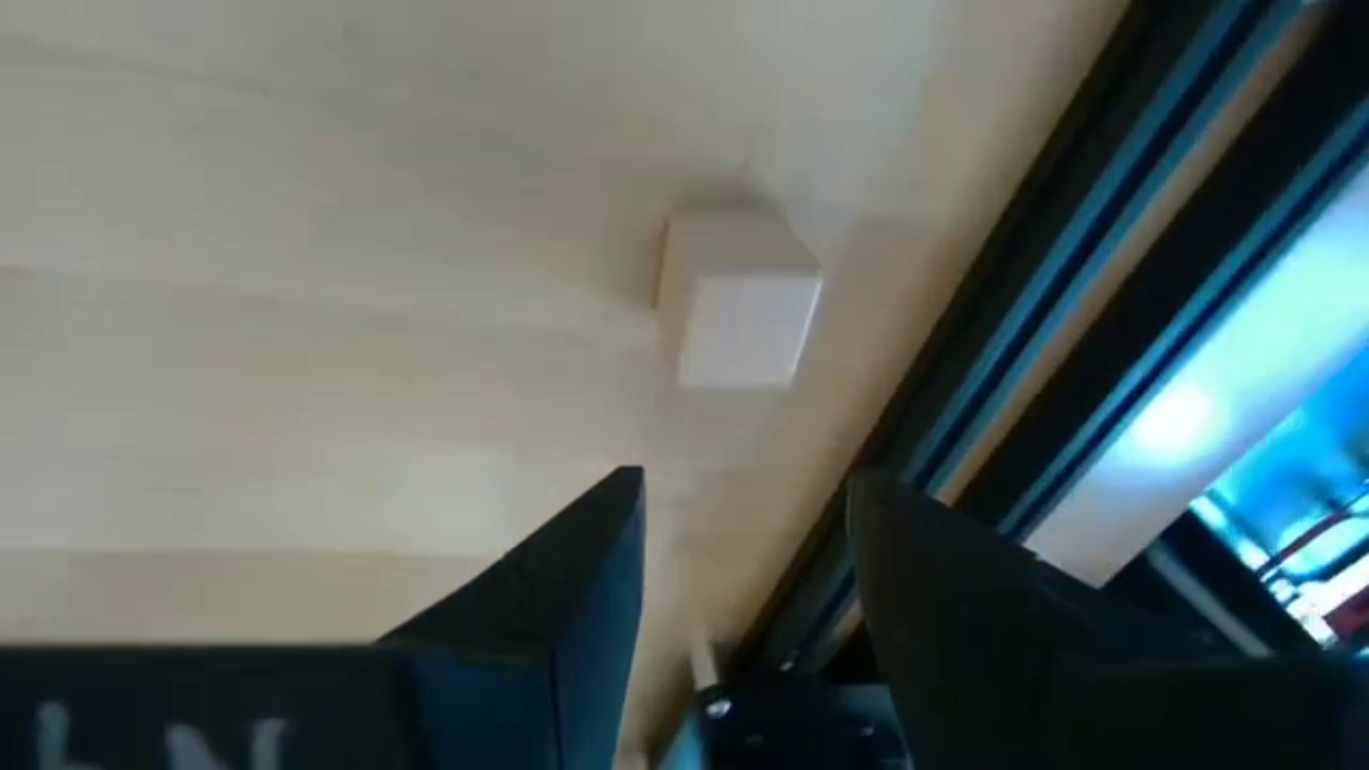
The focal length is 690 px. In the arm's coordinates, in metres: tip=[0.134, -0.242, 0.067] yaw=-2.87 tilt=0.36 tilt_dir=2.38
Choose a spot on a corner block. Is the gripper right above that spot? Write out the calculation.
Corner block: at (741, 300)
Going straight down, the gripper lands at: (686, 325)
Error right in the image ≈ 0.012 m
Error up in the image ≈ 0.006 m
Image right, in the arm's axes = (cos(yaw), sin(yaw)) = (cos(-2.87), sin(-2.87)) = (-0.963, -0.268)
Image up, in the arm's axes = (-sin(yaw), cos(yaw)) = (0.268, -0.963)
Move = error right * image right + error up * image up = 0.012 * (-0.963, -0.268) + 0.006 * (0.268, -0.963) = (-0.010, -0.009) m
Target = tip + move = (0.134, -0.242) + (-0.010, -0.009) = (0.124, -0.251) m
Length of the move = sqrt((-0.010)^2 + (-0.009)^2) = 0.013 m
Lined up (within 0.02 m)? 0.013 < 0.02, so yes
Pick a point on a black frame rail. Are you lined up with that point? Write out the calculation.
Black frame rail: at (1027, 341)
Going straight down, the gripper lands at: (686, 325)
Error right in the image ≈ 0.097 m
Error up in the image ≈ -0.023 m
Image right, in the arm's axes = (cos(yaw), sin(yaw)) = (cos(-2.87), sin(-2.87)) = (-0.963, -0.268)
Image up, in the arm's axes = (-sin(yaw), cos(yaw)) = (0.268, -0.963)
Move = error right * image right + error up * image up = 0.097 * (-0.963, -0.268) + (-0.023) * (0.268, -0.963) = (-0.100, -0.004) m
Target = tip + move = (0.134, -0.242) + (-0.100, -0.004) = (0.034, -0.246) m
Length of the move = sqrt((-0.100)^2 + (-0.004)^2) = 0.100 m
Lined up (within 0.02 m)? 0.100 >= 0.02, so no
